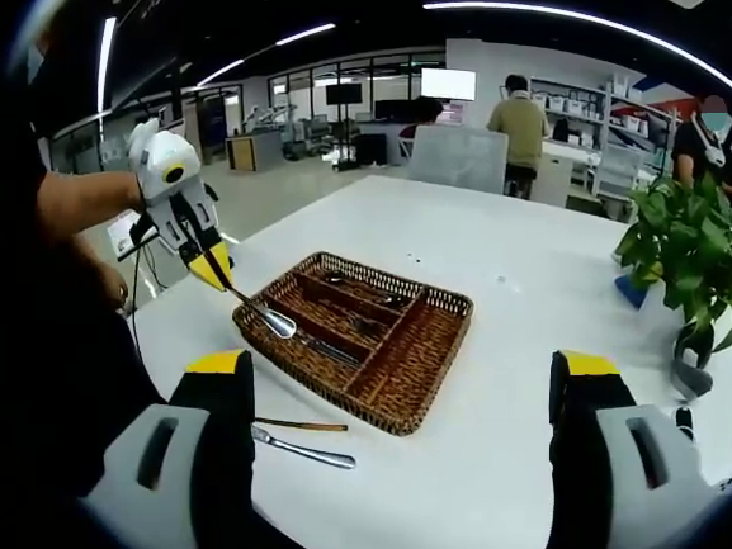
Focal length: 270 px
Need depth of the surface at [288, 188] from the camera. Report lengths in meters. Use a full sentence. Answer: Relative to the camera, the surface at [288, 188] sits at a depth of 3.684 meters.
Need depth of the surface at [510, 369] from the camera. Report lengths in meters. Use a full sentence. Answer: Relative to the camera, the surface at [510, 369] sits at a depth of 0.358 meters.
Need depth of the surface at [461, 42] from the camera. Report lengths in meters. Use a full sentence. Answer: Relative to the camera, the surface at [461, 42] sits at a depth of 3.317 meters.
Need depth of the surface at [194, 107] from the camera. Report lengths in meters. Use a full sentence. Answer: Relative to the camera, the surface at [194, 107] sits at a depth of 4.315 meters.
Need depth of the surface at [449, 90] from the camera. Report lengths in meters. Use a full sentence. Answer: Relative to the camera, the surface at [449, 90] sits at a depth of 2.267 meters.
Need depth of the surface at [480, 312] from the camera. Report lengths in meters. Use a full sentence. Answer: Relative to the camera, the surface at [480, 312] sits at a depth of 0.469 meters.
